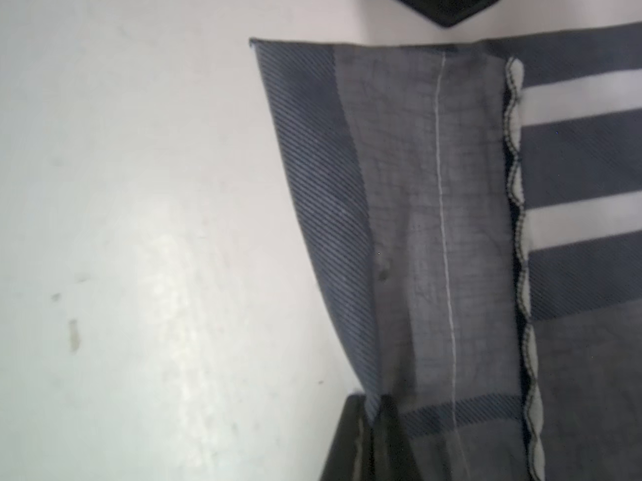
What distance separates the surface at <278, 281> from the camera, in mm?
Approximately 121 mm
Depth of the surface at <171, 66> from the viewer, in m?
Approximately 0.130 m
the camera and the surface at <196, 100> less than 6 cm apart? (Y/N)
N
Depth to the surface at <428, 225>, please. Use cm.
Approximately 11.5 cm
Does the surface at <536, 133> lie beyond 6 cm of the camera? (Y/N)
Y
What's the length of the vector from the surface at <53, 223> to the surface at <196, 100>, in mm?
Approximately 64 mm
